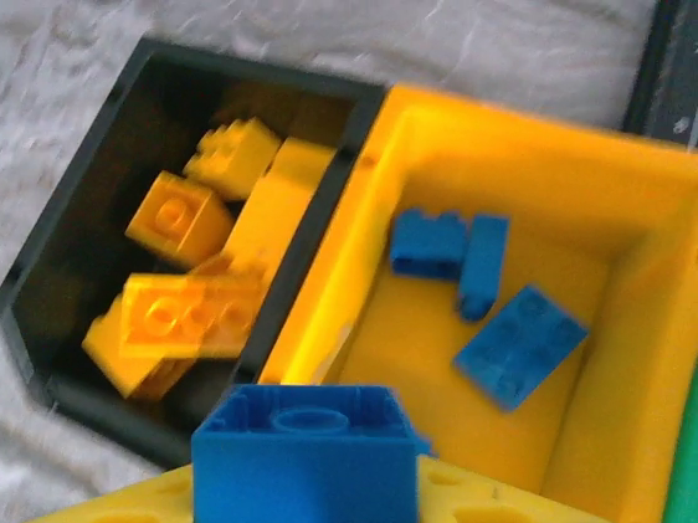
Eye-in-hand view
Q1. is the yellow bin @ (x=599, y=188) more right than the gripper fingers
A1. Yep.

Q2. Looking at the image, is the black bin @ (x=41, y=268) situated on the gripper's left or right?
A2. Confirmed: left.

Q3. How far ahead along the tool axis is the black bin @ (x=41, y=268) from the TCP? Answer in inches.
A3. Approximately 4.8 inches.

Q4. Under 3 inches from my fingertips to the blue lego @ (x=306, y=522)?
A4. Yep.

Q5. Give the along-axis distance from the fingertip plane to the yellow bin @ (x=599, y=188). Answer in inches.
A5. Roughly 4.3 inches.

